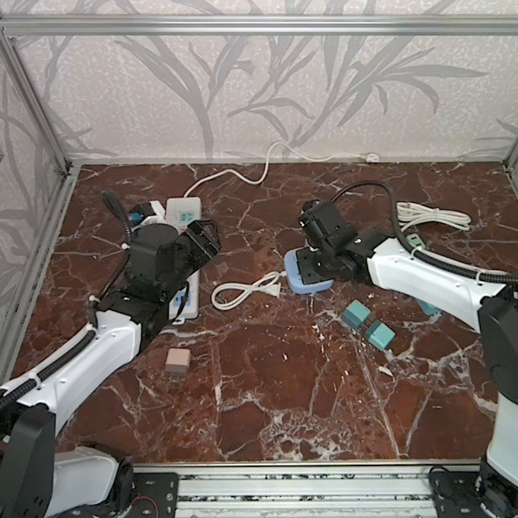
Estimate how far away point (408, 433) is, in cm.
82.5
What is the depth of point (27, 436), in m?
0.419
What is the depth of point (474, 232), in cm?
111.2
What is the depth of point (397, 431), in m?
0.826
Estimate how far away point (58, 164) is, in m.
1.253
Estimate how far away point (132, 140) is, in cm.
123.7
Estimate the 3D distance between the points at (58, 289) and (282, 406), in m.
0.534
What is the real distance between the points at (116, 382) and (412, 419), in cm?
54.8
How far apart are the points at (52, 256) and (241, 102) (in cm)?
56.8
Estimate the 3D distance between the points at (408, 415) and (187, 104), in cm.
82.8
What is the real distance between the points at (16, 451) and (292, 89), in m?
0.912
